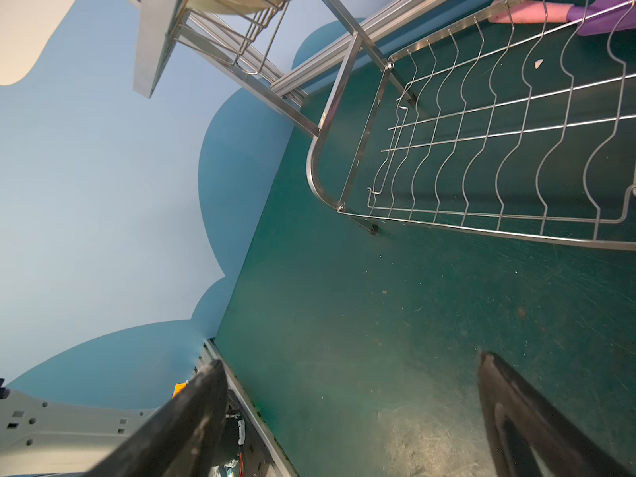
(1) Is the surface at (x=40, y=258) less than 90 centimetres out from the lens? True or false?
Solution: true
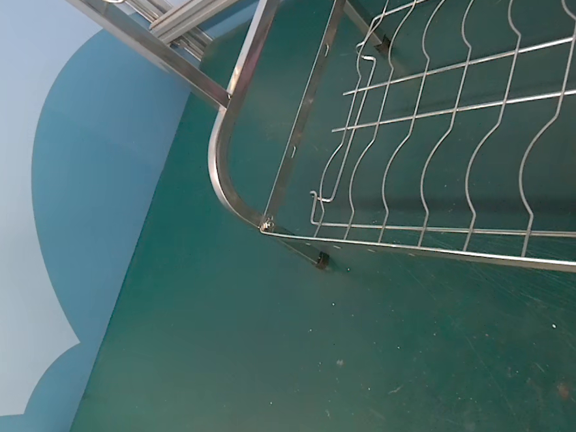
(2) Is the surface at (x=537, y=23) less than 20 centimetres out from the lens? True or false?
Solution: false
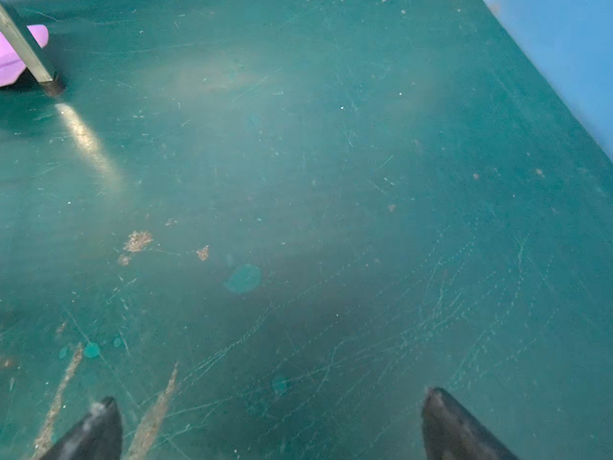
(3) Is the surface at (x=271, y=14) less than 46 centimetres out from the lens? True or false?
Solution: true
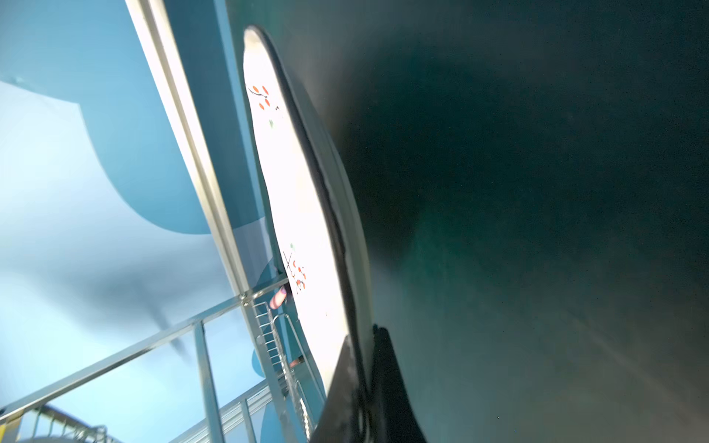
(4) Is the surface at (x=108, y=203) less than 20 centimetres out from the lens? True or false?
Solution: false
